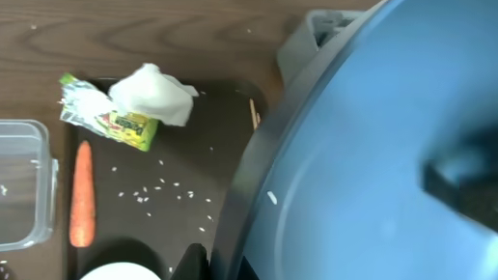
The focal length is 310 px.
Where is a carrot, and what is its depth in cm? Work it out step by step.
Position in the image: (82, 202)
Endpoints: (82, 142), (82, 246)
Size in pixels = 246 − 142 = 104 px
True size ≈ 13.3 cm
Distance from the camera = focal length × true size / size in pixels = 310 × 13.3 / 104 = 39.6 cm
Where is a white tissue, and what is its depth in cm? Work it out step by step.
Position in the image: (149, 94)
Endpoints: (119, 81), (190, 111)
Size in pixels = √((190 − 119)² + (111 − 81)²) = 77 px
True size ≈ 10.9 cm
Distance from the camera = focal length × true size / size in pixels = 310 × 10.9 / 77 = 43.9 cm
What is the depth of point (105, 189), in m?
0.417
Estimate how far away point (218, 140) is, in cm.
47.8
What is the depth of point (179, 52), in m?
0.517
